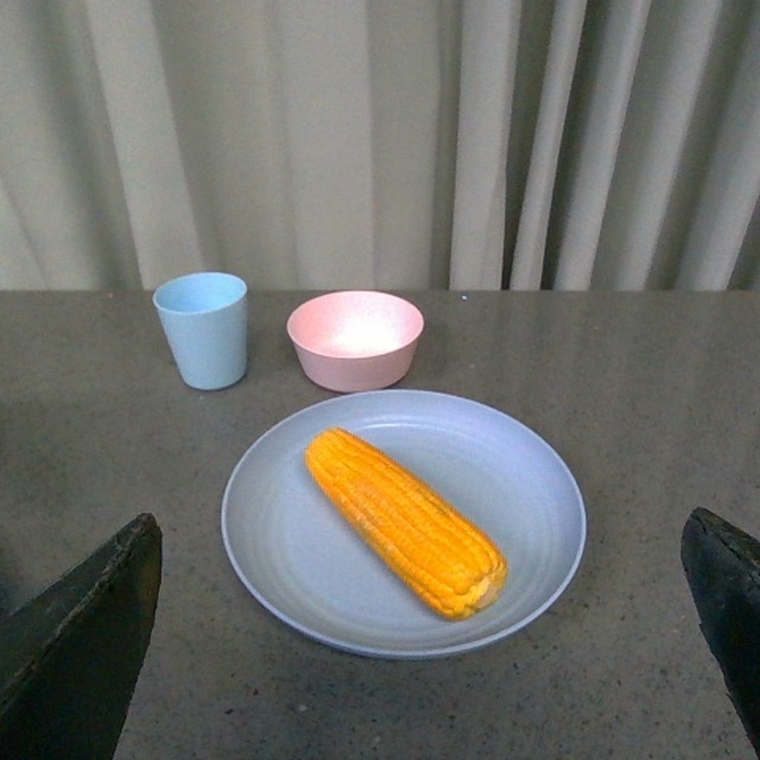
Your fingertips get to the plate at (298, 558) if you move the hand 0.051 metres to the left, 0.211 metres down and 0.203 metres forward.
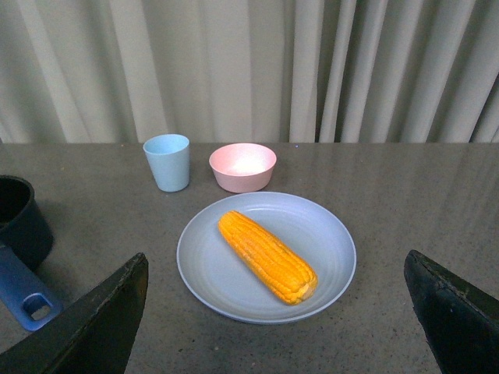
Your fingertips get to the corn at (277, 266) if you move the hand 0.023 metres to the right, 0.174 metres down and 0.178 metres forward.
